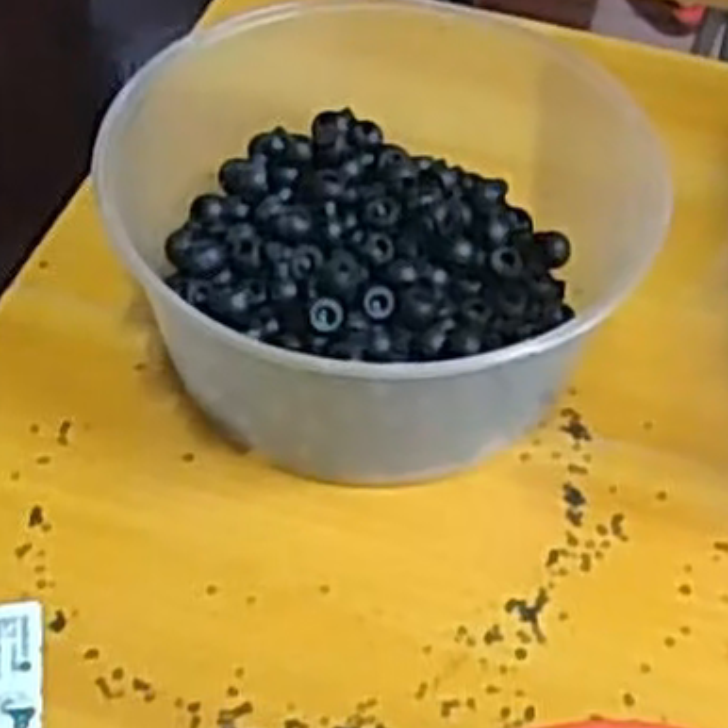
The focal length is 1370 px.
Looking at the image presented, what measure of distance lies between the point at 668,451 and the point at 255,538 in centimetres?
17.7

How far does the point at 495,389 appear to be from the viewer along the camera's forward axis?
57.7cm

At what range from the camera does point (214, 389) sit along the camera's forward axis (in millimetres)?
565

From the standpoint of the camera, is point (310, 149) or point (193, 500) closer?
point (193, 500)

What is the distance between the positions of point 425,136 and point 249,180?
0.09 m

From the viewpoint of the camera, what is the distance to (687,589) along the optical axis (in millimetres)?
541

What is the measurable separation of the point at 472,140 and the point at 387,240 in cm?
8.1

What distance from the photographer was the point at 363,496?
1.850 ft

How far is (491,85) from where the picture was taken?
2.129 ft

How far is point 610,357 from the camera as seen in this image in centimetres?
60.7

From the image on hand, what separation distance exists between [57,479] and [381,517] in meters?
0.13

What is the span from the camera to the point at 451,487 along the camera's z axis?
1.862 ft

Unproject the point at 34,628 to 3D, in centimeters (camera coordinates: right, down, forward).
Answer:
(-12.0, 9.6, 51.9)

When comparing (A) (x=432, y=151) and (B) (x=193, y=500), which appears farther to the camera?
(A) (x=432, y=151)

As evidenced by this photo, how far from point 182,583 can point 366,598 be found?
70 millimetres

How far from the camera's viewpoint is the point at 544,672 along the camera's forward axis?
1.695 ft

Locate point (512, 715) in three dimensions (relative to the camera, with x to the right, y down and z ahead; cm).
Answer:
(5.3, 12.4, 50.6)

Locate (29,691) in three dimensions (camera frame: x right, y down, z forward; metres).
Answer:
(-0.118, 0.114, 0.505)

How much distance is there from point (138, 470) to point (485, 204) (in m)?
0.20

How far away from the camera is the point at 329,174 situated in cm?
62.4
